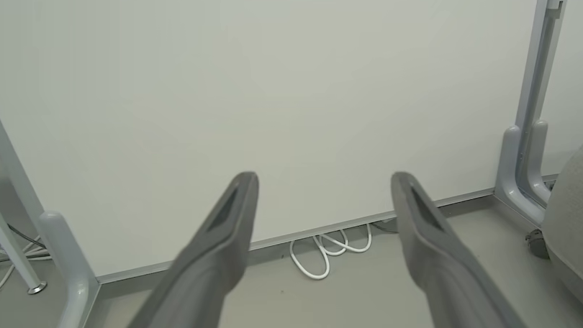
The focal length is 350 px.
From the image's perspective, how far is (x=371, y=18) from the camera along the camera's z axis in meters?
0.590

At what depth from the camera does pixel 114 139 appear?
624 millimetres

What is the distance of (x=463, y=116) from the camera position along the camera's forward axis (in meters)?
0.708

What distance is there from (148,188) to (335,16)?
0.451 m

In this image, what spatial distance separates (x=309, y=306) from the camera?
0.701m

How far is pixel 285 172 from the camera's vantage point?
2.305 feet

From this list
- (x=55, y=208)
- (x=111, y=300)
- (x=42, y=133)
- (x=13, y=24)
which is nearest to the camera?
(x=13, y=24)

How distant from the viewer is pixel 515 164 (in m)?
0.792

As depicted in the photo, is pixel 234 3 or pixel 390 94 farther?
pixel 390 94

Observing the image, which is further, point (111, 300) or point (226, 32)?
point (111, 300)

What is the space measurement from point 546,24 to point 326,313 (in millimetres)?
725

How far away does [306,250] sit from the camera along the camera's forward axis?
83.7 centimetres

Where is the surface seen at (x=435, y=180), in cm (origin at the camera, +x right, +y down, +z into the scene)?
(32.6, 3.7, 77.3)

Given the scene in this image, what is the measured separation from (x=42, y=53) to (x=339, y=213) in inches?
23.02

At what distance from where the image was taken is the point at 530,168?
0.792 meters

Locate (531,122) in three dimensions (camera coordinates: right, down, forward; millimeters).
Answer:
(549, -95, 745)

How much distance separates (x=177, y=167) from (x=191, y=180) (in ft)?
0.114

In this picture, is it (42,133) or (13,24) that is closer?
(13,24)

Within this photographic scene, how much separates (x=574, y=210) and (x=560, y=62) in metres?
0.363

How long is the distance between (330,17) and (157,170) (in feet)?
1.322

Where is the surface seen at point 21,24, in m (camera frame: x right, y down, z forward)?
(-0.380, -0.198, 0.528)

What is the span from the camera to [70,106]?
1.933ft

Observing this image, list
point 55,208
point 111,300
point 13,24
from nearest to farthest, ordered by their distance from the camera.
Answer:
point 13,24 < point 55,208 < point 111,300
